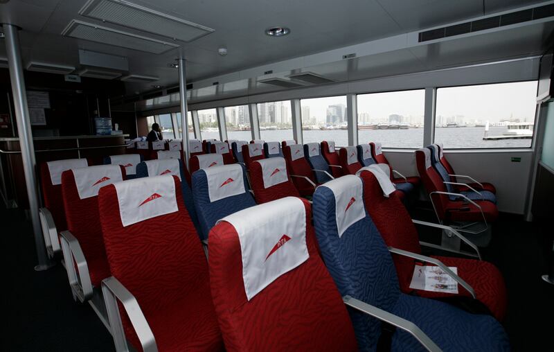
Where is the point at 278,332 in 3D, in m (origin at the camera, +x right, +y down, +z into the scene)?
(0.01, 0.47, 0.86)

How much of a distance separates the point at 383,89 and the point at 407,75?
491 mm

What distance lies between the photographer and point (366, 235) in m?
1.38

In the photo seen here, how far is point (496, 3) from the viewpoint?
8.64 feet

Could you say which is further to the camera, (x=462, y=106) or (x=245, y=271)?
(x=462, y=106)

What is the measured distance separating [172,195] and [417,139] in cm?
521

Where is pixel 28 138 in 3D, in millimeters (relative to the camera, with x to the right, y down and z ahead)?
(-2363, -352, 2699)

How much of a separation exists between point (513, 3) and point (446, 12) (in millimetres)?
547

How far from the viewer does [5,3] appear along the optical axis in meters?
2.37

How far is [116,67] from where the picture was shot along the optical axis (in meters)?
4.46

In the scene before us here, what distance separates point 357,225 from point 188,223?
917 millimetres

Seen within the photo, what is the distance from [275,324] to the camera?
0.86m

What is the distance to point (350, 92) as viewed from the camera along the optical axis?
593cm

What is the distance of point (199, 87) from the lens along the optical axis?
641cm

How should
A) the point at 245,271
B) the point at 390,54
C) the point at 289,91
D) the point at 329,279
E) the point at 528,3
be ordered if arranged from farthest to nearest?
the point at 289,91, the point at 390,54, the point at 528,3, the point at 329,279, the point at 245,271

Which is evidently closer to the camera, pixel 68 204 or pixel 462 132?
pixel 68 204

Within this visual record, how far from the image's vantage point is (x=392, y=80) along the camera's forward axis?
5254 millimetres

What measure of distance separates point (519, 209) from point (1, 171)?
8.52 m

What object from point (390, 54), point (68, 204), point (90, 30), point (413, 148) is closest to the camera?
point (68, 204)

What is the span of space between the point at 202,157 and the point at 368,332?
2.43 m

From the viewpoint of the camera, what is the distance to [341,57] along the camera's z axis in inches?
160

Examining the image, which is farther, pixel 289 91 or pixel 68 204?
pixel 289 91

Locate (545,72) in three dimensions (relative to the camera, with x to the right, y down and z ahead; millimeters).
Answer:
(3228, -1246, 3422)
